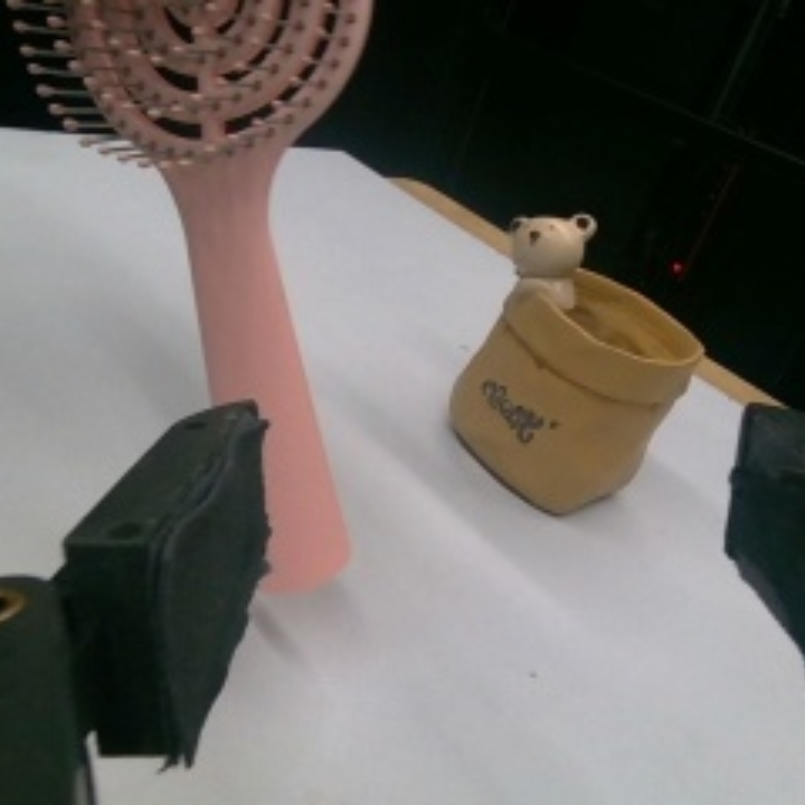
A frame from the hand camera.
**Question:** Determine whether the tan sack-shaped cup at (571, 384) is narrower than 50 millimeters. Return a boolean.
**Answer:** False

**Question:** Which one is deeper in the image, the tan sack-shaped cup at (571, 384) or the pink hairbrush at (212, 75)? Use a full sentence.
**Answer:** Of the pink hairbrush at (212, 75) and the tan sack-shaped cup at (571, 384), the more remote from the camera is the tan sack-shaped cup.

